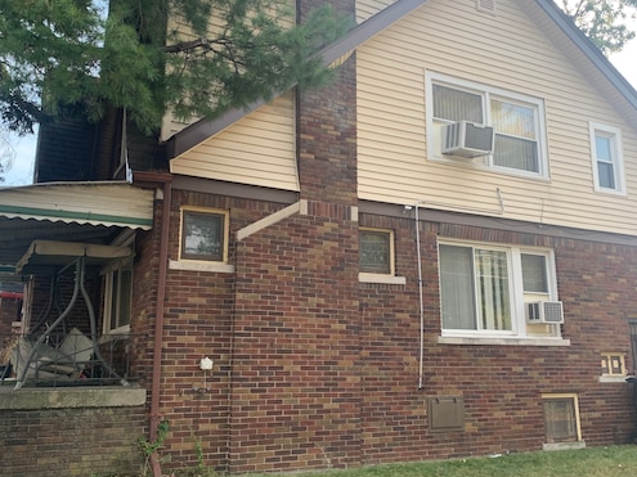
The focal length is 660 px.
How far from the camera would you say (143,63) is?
17.8 feet

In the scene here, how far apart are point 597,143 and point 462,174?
11.5ft

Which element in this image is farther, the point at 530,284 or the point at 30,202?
the point at 530,284

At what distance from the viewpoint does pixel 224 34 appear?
6890mm

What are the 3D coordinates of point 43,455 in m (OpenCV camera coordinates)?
(-2.77, 2.19, 6.67)

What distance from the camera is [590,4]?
2331cm

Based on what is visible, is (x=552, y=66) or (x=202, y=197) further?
(x=552, y=66)

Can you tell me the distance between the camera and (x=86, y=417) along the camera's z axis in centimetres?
692

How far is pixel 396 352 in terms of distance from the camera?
891cm

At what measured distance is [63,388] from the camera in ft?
23.1

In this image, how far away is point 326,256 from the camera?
27.8ft

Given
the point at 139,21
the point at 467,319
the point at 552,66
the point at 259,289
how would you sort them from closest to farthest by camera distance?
the point at 139,21 < the point at 259,289 < the point at 467,319 < the point at 552,66

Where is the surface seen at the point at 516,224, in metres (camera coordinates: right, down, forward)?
(3.14, -0.23, 10.44)

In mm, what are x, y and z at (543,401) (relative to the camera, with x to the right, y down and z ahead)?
(3447, 2500, 10143)

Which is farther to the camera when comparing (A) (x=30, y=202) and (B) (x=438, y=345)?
(B) (x=438, y=345)

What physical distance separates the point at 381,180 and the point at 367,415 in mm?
3195

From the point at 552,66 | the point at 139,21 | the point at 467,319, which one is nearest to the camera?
the point at 139,21

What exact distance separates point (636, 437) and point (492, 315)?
3.24 m

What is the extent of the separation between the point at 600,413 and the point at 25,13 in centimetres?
986

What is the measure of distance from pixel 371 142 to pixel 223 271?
116 inches

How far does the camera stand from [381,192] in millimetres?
9216

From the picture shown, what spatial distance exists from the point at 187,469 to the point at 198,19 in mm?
4819

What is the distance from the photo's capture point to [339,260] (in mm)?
8547
